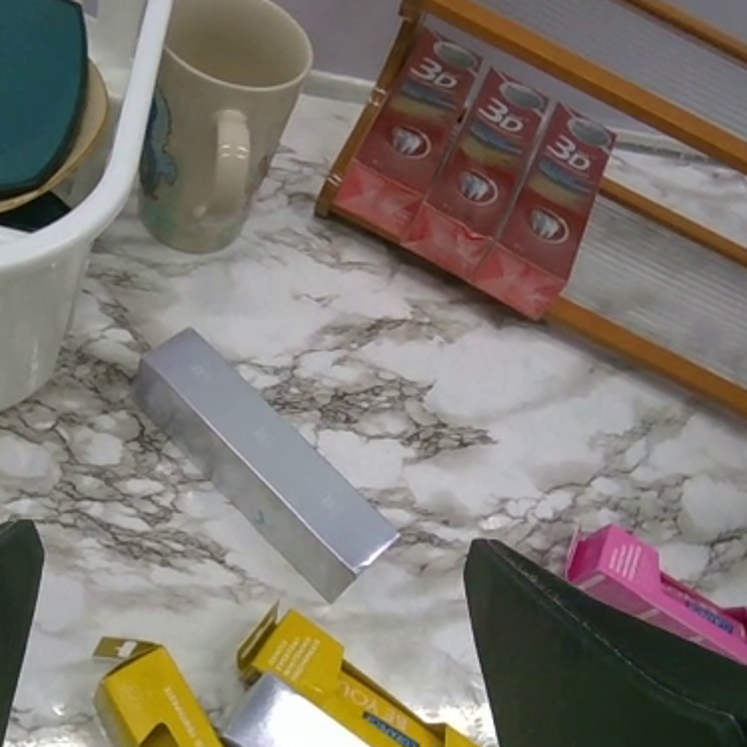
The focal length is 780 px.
Side of the silver box at (x=244, y=448) with respect to the end effector: left or right?
(A) left
(B) right
(A)
The pink box at (x=614, y=564), relative to the gripper: left side or right side?
(A) right
(B) left
(A)
Looking at the image, how far left or right of the fingertips is the red carton at (x=524, y=270)?
(A) 17.2 cm right
(B) 17.2 cm left
(A)
How far does the hand need to go straight ahead to be even with the red carton at (x=524, y=270)?
(A) 75.4 cm
(B) 7.7 cm
(C) 35.3 cm
(D) 16.5 cm
(C)
